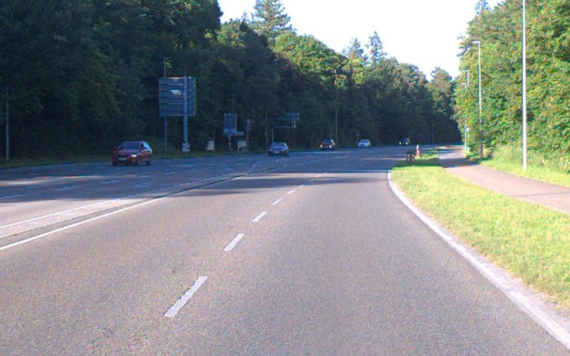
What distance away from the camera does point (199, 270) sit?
1365 centimetres

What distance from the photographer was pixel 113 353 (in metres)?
8.26

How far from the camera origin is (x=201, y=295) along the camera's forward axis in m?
11.5

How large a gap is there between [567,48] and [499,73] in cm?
2238

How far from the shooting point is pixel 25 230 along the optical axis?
19.6 m

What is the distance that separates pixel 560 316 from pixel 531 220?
12449 millimetres

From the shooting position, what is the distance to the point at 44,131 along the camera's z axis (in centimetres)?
8023

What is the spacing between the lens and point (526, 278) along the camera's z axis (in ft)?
41.3

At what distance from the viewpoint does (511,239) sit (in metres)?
18.0

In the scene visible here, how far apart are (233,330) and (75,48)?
4645cm

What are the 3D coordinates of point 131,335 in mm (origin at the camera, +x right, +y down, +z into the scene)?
(-1185, 1161, 8949)

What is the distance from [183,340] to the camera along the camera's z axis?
8742 millimetres

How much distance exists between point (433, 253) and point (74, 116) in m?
65.4

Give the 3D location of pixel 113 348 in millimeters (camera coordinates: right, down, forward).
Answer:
(-1234, 1178, 8385)

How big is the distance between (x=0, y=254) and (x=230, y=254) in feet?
10.1

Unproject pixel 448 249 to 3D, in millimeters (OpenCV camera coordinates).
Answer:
(2339, 984, 16274)

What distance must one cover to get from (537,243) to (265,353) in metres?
9.79

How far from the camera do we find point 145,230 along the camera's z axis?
19525mm
